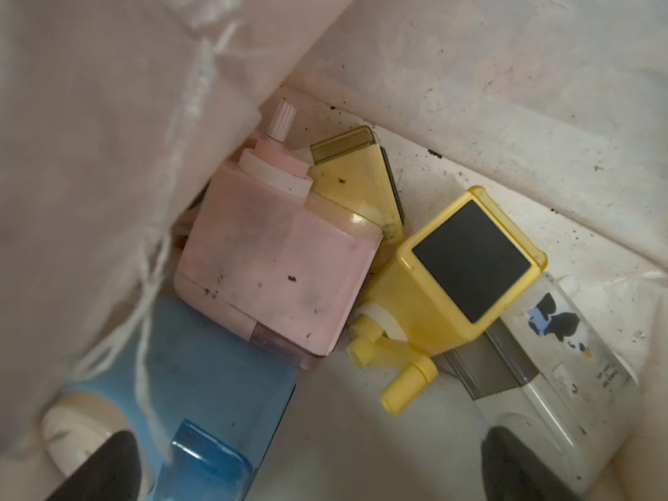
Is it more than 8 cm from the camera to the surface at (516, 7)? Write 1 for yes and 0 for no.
1
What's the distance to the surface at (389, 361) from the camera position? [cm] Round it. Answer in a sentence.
Along the camera's viewing axis, the surface at (389, 361) is 22 cm out.
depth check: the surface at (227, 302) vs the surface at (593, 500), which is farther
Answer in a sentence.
Of the surface at (227, 302) and the surface at (593, 500), the one with the larger depth is the surface at (593, 500).
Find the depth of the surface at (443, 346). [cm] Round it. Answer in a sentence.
The camera sees the surface at (443, 346) at a depth of 19 cm.
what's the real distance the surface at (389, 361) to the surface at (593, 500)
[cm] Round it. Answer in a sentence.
The actual distance between the surface at (389, 361) and the surface at (593, 500) is close to 11 cm.
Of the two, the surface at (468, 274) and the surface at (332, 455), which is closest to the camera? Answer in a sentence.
Of the two, the surface at (468, 274) and the surface at (332, 455), the one nearest the camera is the surface at (468, 274).
